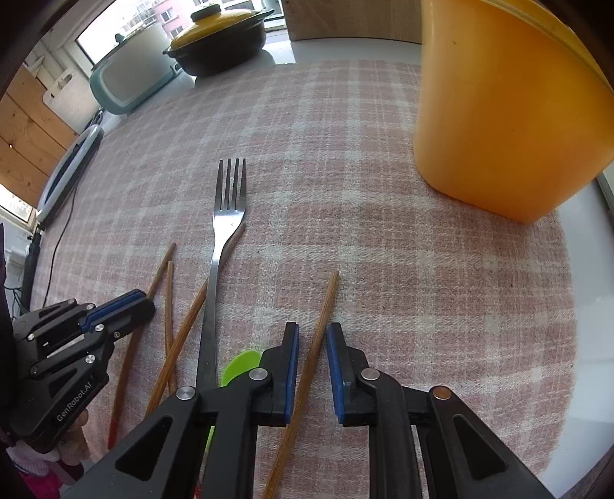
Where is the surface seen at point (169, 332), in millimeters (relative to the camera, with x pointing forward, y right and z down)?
(141, -98, 46)

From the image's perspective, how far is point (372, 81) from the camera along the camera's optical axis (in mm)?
191

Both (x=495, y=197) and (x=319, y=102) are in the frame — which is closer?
(x=495, y=197)

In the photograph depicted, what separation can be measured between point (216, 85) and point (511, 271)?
38.9cm

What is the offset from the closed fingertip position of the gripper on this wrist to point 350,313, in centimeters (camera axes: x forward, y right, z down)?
(0.0, 2.2, -1.0)

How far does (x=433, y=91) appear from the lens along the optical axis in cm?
8.4

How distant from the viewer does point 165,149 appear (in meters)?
0.207

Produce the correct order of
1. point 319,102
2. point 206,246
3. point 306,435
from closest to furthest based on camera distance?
point 306,435
point 206,246
point 319,102

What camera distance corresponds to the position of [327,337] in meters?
0.115

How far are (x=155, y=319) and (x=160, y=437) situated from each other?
0.409ft

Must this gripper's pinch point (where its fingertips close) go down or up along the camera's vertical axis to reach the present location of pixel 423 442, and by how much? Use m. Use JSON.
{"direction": "down", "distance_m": 0.024}

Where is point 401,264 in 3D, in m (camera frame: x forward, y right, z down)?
(0.133, 0.055, -0.001)

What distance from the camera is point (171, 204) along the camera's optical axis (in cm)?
17.7

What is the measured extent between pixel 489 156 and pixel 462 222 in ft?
0.182

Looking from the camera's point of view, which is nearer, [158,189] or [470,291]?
[470,291]

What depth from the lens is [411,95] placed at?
0.177m

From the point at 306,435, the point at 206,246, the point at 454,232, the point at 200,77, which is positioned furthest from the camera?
the point at 200,77

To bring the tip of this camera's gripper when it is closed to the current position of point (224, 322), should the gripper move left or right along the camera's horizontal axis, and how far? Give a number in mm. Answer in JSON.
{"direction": "left", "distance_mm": 55}

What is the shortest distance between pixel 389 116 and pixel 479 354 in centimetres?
20.0

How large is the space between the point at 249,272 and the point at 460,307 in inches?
5.23

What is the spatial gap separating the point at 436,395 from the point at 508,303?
10.2 centimetres

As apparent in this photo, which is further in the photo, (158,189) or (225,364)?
(158,189)

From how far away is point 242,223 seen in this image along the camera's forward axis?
6.19 inches

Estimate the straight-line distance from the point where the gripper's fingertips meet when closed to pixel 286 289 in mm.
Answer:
29

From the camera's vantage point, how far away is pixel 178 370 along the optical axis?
13.4 centimetres

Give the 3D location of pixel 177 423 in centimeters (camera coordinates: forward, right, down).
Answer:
(4.9, -3.8, 4.5)

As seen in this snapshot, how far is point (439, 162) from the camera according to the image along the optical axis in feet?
0.388
